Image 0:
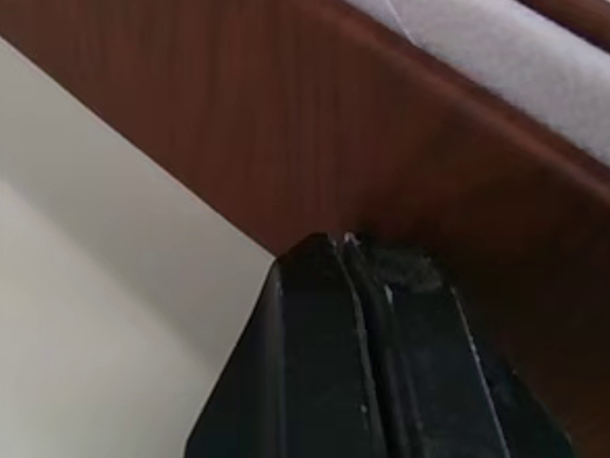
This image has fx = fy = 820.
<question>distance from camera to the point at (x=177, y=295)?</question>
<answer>roughly 118 millimeters</answer>
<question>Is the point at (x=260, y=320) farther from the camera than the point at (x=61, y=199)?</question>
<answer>no</answer>
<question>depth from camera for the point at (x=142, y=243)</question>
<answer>roughly 122 millimeters</answer>
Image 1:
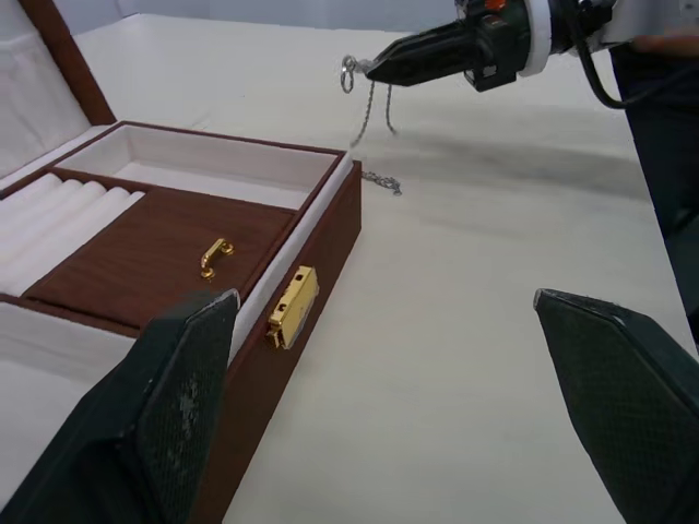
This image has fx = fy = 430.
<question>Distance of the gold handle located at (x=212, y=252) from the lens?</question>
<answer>roughly 164 millimeters</answer>
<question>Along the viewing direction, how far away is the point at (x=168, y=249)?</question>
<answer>roughly 172 millimeters</answer>
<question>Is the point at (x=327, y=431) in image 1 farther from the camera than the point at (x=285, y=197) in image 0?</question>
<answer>yes</answer>
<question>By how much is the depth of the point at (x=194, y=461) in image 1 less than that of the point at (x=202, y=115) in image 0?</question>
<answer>31 millimeters</answer>
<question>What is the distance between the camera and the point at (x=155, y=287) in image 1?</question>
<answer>roughly 156 millimeters</answer>
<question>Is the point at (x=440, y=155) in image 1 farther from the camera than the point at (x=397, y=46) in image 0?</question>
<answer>yes</answer>
